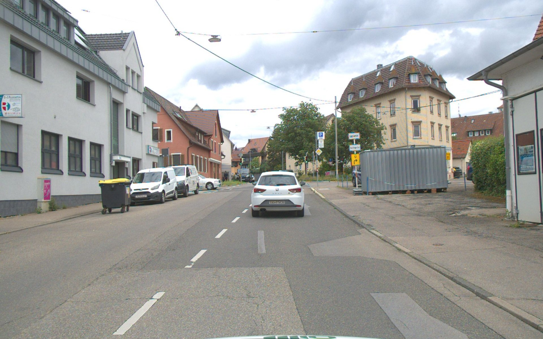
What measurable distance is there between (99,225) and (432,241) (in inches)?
384

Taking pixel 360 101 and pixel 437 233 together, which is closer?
pixel 437 233

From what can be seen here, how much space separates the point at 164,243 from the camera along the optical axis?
33.0 feet

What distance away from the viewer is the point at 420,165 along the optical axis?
23.2 meters

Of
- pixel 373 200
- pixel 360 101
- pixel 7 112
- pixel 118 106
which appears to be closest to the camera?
pixel 7 112

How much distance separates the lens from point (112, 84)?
88.8ft

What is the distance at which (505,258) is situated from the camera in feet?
24.8

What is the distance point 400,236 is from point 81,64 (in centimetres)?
1915

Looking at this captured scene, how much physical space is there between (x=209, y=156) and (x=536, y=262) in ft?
172

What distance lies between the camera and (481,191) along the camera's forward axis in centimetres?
2189

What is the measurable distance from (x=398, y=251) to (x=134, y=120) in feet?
89.5

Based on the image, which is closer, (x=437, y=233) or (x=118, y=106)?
(x=437, y=233)

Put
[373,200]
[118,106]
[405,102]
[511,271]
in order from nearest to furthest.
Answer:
[511,271] < [373,200] < [118,106] < [405,102]

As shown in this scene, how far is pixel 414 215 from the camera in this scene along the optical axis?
1415 centimetres

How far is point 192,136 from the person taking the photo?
5131 centimetres

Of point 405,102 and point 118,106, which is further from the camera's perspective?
point 405,102

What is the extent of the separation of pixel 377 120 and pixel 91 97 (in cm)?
4755

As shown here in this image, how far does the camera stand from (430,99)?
61.4 metres

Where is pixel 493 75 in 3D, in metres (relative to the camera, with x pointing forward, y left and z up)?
(13.43, -6.41, 2.56)

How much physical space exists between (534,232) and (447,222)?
8.95 feet

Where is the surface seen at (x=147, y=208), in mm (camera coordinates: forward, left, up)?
(20895, 5866, -1813)

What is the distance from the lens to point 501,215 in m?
13.3

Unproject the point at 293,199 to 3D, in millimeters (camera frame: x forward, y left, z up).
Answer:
(13997, -542, -962)
